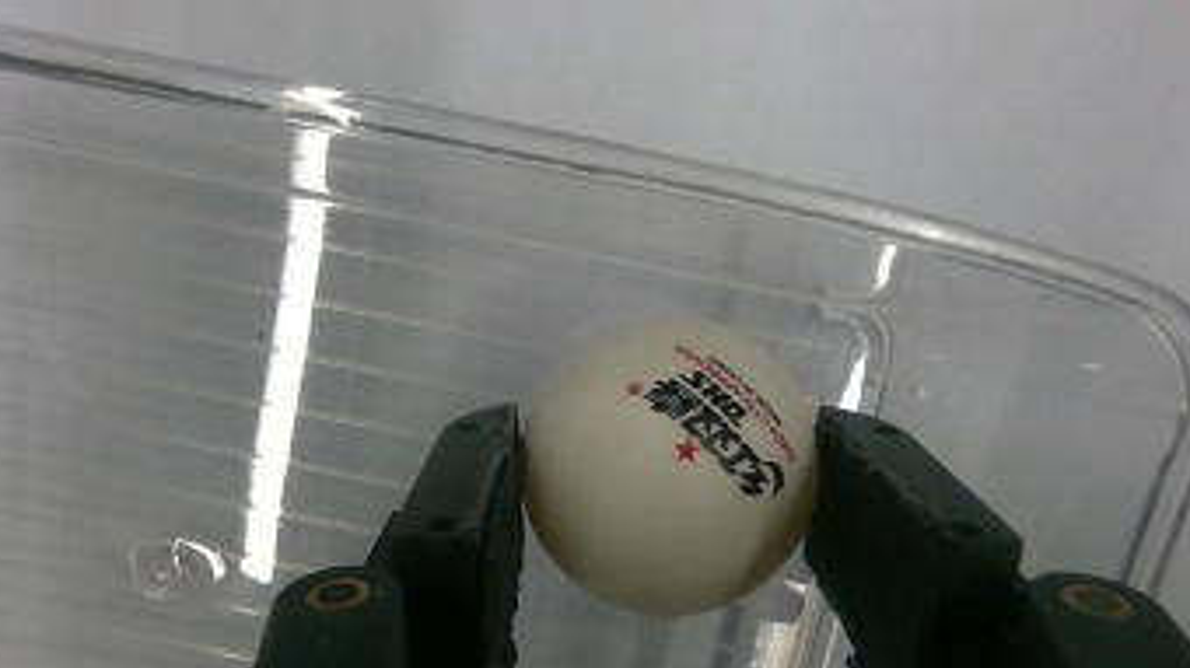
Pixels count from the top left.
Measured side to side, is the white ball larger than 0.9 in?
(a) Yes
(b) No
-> a
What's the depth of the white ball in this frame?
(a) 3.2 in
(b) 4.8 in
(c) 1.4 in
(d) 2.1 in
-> a
